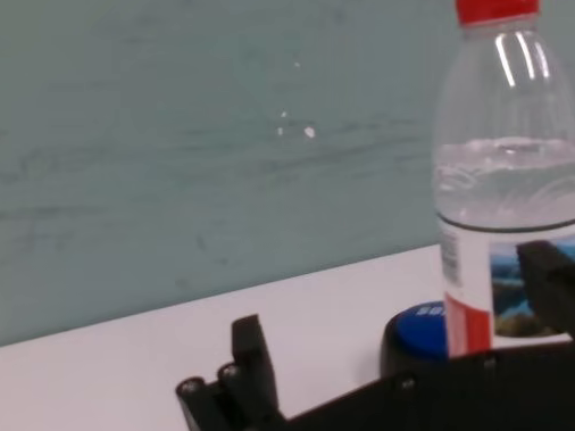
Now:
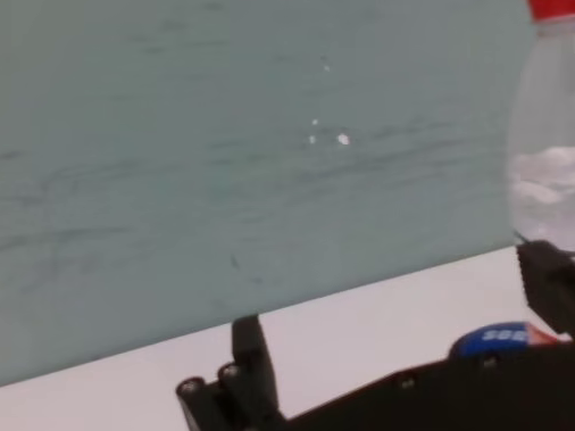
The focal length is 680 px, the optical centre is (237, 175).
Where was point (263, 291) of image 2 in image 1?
[227, 272]
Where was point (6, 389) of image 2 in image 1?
out of view
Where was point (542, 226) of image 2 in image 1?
[463, 209]
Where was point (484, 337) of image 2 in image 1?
[418, 312]
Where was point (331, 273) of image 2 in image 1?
[292, 258]
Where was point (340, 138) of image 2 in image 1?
[306, 131]
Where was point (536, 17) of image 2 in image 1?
[463, 22]
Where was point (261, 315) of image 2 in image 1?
[225, 295]
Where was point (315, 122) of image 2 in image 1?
[283, 114]
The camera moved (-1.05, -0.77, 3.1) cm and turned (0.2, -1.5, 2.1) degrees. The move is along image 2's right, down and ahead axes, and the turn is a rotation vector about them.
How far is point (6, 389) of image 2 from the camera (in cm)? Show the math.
Same point in image 1: out of view, so can't triangulate
Depth by eye ≈ 48.3 cm
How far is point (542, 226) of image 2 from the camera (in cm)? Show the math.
Same point in image 1: (463, 209)
Lens distortion: small
Without the rotation = (463, 209) rotated by (-0.2, 1.5, -2.1) degrees = (484, 203)
Disparity in x = 484 − 542 = -58 px
Pixels from centre = 484 − 237 = 247 px
Depth = (focal length × move right − pixels from centre × move ahead) ÷ disparity = (680 × (-1.05) − 247 × 3.1) ÷ (-58) = (-714 − 765.7) ÷ (-58) = -1479.7 ÷ (-58) = 25.5 cm
